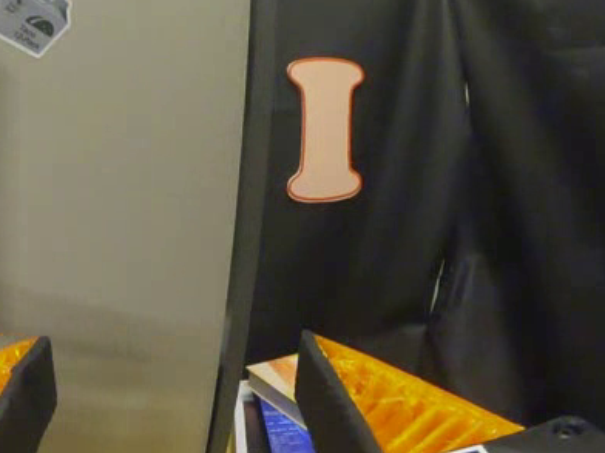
Let me know the depth of the surface at x=409, y=145. No need to be exact. Answer: 106 cm
What's farther from the viewpoint: the surface at x=576, y=8 or the surface at x=408, y=127? Answer: the surface at x=408, y=127
depth of the surface at x=383, y=387
No need to be exact. Answer: 13 cm
